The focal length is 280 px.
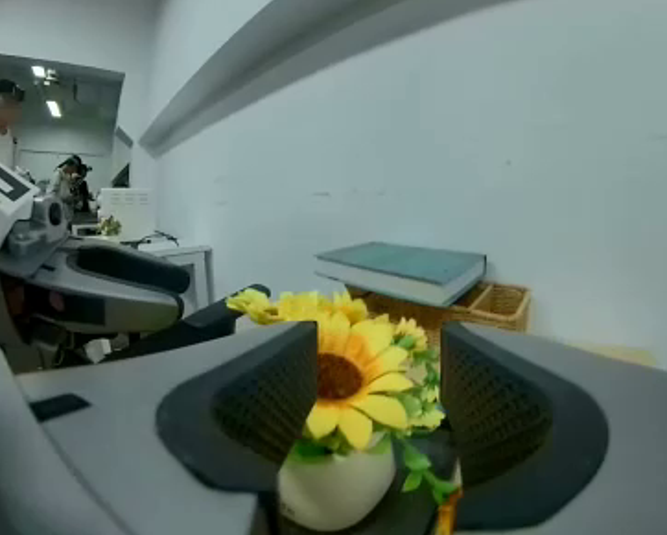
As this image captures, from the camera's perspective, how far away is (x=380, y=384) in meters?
0.154

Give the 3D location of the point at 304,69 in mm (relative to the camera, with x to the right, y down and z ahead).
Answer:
(-98, -541, 651)

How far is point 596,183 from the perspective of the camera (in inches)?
11.32

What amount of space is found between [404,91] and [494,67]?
7.38 inches

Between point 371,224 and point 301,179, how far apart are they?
0.876 feet

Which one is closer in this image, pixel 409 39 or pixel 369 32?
pixel 409 39

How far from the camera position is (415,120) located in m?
0.468

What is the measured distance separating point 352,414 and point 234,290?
44.39 inches

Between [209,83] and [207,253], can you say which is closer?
[209,83]

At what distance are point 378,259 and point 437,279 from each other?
135 millimetres

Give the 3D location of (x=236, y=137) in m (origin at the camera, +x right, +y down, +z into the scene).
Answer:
(-0.389, -0.479, 0.984)

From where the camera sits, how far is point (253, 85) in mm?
852

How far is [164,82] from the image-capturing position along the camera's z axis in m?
1.244

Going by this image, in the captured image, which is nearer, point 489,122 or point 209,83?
point 489,122

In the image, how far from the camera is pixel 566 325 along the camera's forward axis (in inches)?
14.67

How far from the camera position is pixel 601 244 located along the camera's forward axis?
1.003ft

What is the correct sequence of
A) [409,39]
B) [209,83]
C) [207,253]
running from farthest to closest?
[207,253]
[209,83]
[409,39]

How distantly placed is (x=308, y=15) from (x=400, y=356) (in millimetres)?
797

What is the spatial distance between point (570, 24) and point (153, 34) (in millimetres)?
2925

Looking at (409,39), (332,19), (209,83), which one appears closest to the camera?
(409,39)

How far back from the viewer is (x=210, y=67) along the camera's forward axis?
823 millimetres

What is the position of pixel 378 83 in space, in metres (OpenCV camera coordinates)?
(0.089, -0.388, 0.503)

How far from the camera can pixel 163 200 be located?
1.958 meters
